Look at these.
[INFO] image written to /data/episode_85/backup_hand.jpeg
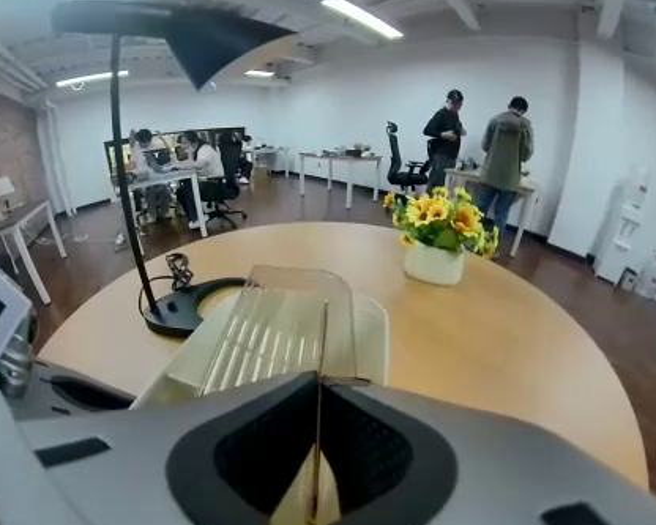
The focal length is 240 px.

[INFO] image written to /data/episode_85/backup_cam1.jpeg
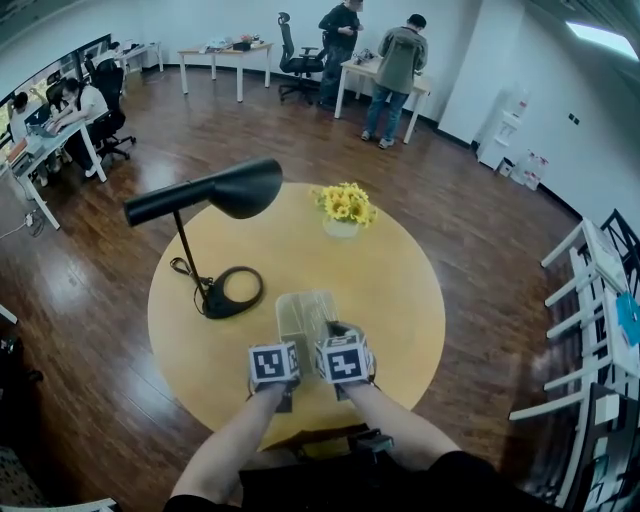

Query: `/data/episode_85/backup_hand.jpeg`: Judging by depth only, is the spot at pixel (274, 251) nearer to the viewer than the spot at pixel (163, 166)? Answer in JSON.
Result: {"value": true}
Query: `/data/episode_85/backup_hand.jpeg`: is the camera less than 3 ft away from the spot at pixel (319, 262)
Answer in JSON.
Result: {"value": true}
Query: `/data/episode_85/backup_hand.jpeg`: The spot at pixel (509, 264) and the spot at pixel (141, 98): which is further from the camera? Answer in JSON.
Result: {"value": "spot at pixel (141, 98)"}
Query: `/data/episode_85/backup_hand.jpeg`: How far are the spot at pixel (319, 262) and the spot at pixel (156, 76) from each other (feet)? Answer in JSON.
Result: {"value_ft": 17.7}
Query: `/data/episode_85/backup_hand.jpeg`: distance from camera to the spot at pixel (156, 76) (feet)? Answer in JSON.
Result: {"value_ft": 10.2}
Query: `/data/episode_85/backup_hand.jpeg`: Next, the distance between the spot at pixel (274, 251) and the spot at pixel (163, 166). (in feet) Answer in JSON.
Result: {"value_ft": 8.3}
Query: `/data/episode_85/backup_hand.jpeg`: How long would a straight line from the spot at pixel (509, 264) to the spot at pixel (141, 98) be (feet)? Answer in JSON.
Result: {"value_ft": 21.3}
